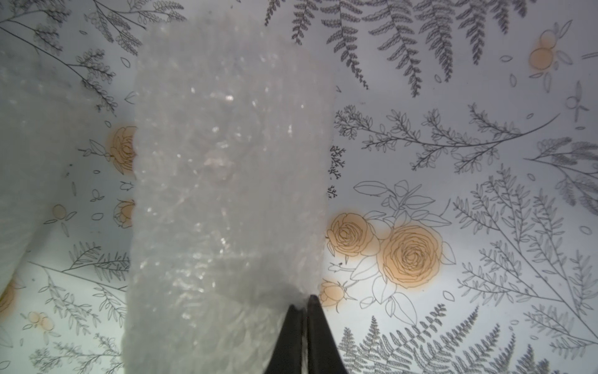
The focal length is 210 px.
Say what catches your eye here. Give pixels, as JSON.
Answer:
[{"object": "bubble wrap", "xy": [226, 194]}]

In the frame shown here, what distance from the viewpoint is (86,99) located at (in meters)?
0.132

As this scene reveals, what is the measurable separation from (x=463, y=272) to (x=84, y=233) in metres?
0.251

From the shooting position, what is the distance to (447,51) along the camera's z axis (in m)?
0.122

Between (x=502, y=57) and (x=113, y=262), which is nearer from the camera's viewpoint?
(x=502, y=57)

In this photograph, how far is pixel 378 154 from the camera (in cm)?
12.9

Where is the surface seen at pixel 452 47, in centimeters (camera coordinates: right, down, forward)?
(8.7, -7.7, 12.1)

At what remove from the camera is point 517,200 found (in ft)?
0.422

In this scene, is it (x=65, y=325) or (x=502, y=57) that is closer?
(x=502, y=57)

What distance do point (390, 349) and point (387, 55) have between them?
0.575ft

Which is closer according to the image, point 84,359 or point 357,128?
point 357,128

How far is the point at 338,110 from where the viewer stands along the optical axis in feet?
0.417

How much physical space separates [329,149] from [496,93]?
0.103 m

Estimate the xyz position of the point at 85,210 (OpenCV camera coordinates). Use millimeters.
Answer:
(-144, 13, 139)

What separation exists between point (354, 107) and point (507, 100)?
90mm

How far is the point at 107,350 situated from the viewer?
0.488 feet

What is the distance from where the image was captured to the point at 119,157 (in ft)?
0.441

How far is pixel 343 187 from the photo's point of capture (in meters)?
0.132
